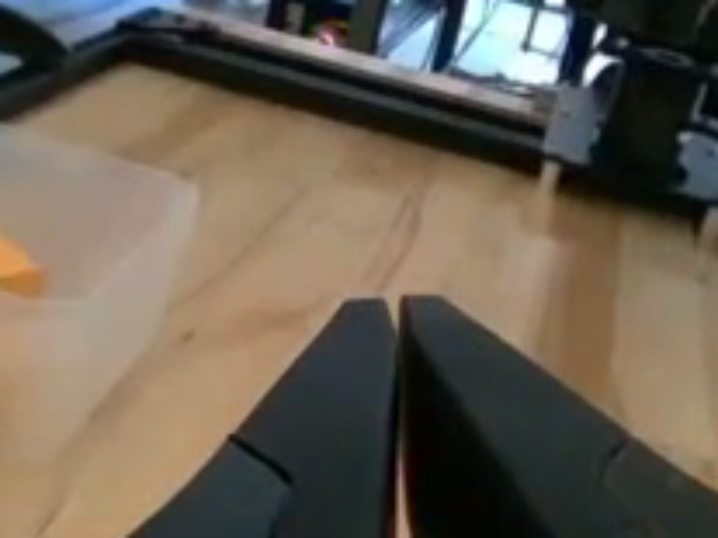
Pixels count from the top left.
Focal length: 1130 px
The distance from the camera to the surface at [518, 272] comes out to 24.0in.
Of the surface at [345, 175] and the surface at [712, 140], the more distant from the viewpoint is the surface at [712, 140].
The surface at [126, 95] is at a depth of 28.7in.
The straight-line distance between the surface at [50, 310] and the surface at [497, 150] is 18.6in.
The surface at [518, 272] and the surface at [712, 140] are 11.1in apart.
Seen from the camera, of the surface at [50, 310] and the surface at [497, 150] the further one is the surface at [497, 150].
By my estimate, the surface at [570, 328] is 22.3in from the camera.
